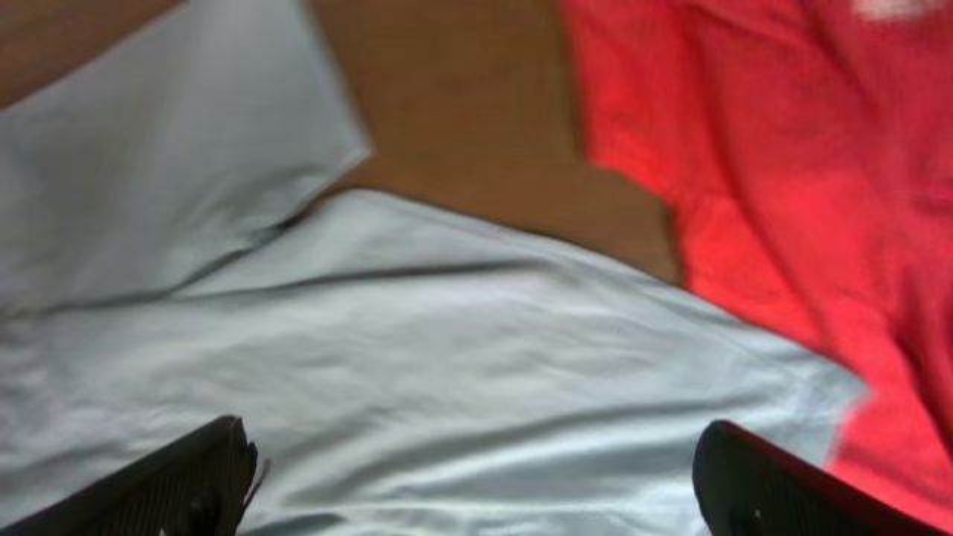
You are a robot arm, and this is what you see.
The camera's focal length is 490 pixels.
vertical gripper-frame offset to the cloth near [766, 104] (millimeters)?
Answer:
up 40 mm
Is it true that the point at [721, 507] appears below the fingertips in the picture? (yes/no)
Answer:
yes
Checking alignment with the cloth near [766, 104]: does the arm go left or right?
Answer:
right
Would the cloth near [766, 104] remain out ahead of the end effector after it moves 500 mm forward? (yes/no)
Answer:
no
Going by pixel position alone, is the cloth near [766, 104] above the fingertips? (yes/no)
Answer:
yes
